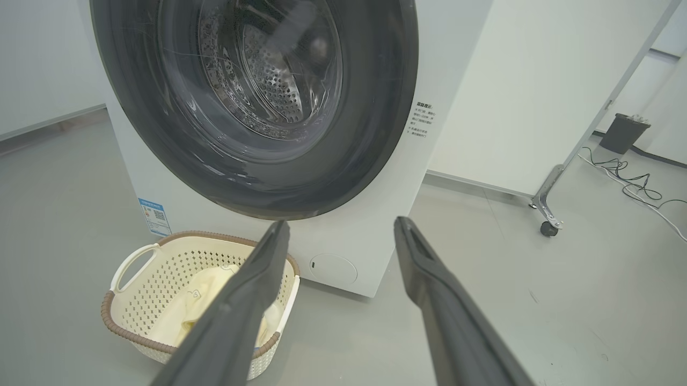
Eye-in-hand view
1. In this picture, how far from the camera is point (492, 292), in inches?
The depth is 28.0 in.
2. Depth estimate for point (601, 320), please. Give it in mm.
Roughly 693 mm.
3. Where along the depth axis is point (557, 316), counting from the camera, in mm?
Point (557, 316) sits about 682 mm away.
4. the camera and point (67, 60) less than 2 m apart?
Yes.
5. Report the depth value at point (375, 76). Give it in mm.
About 323 mm.
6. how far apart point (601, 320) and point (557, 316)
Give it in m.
approx 0.141 m
